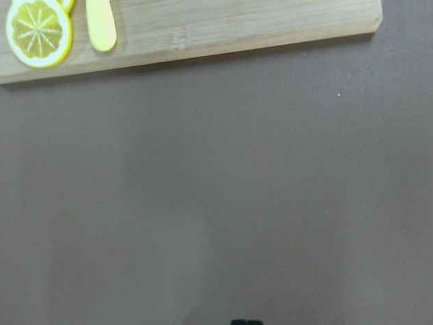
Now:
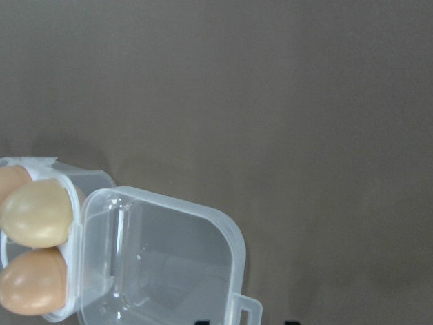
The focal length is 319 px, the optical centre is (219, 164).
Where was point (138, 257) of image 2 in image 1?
out of view
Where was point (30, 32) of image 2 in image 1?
[192, 195]
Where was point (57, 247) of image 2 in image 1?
out of view
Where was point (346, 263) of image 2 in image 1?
out of view
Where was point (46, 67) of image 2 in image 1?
[218, 233]
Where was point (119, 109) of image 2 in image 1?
[332, 284]
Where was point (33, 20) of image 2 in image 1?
[198, 183]
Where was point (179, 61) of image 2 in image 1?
[408, 248]
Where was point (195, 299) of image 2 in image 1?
out of view
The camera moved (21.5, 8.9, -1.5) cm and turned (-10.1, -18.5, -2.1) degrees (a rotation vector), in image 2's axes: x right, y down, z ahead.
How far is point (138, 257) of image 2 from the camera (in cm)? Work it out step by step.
In image 1: out of view, so can't triangulate
Depth ~ 21.3 cm
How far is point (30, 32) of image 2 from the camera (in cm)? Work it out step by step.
In image 1: (192, 195)
Lens distortion: small
Without the rotation = (192, 195) rotated by (10.1, 18.5, 2.1) degrees = (297, 139)
Parallax in x = 297 - 30 = 267 px
Pixels from centre = 297 - 219 = 78 px
Depth = (focal length * move right - pixels from centre * move ahead) / parallax = (319 * 21.5 - 78 * (-1.5)) / 267 = (6858.5 - (-117)) / 267 = 6975.5 / 267 = 26.1 cm
